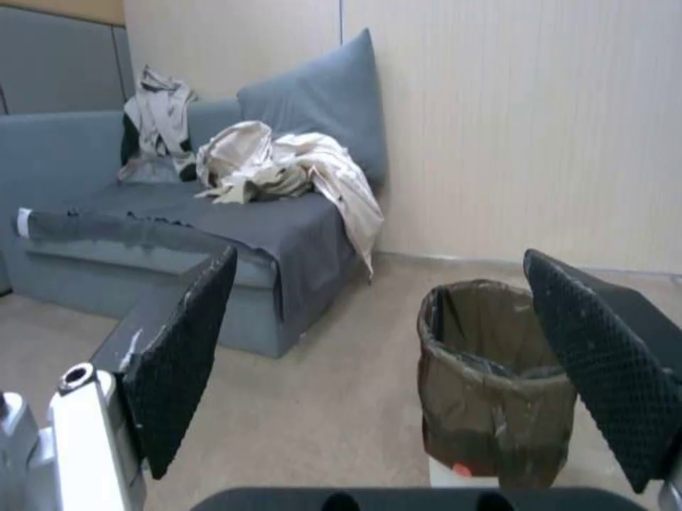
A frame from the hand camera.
- Say how far the point at 36,280 is from the trash can at 490,384.
(A) 1.01 metres
(B) 1.68 metres
(C) 0.60 metres
(D) 0.36 metres
- (B) 1.68 metres
- Say how far the point at 344,381 is from the point at 79,263.
(A) 0.61 metres
(B) 1.02 metres
- (B) 1.02 metres
- Say how far the point at 361,222 is from the point at 504,221.
(A) 0.34 metres
(B) 0.19 metres
(C) 0.11 metres
(D) 0.59 metres
- (D) 0.59 metres
- Say how far the point at 575,62 is from the point at 232,86.
(A) 5.64 metres
(B) 11.28 metres
(C) 2.82 metres
(D) 1.41 metres
- (D) 1.41 metres
- Can you tell how far the trash can at 490,384 is from the camera?
(A) 0.44 metres
(B) 0.80 metres
- (A) 0.44 metres
